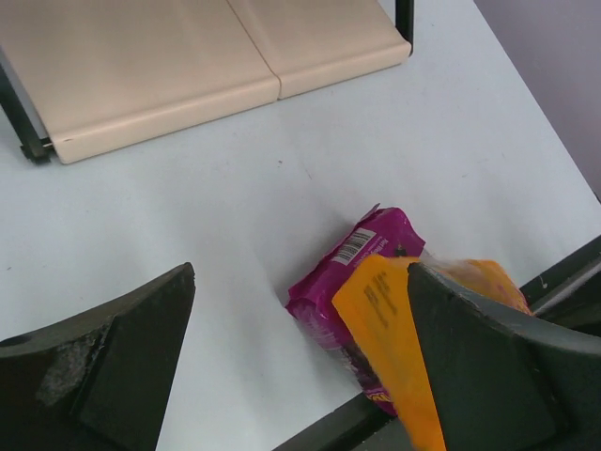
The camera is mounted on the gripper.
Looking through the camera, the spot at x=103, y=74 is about 13.1 inches away.
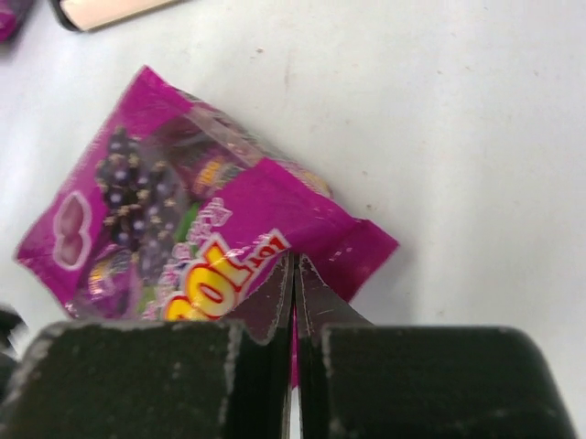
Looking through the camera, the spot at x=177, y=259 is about 5.7 inches away.
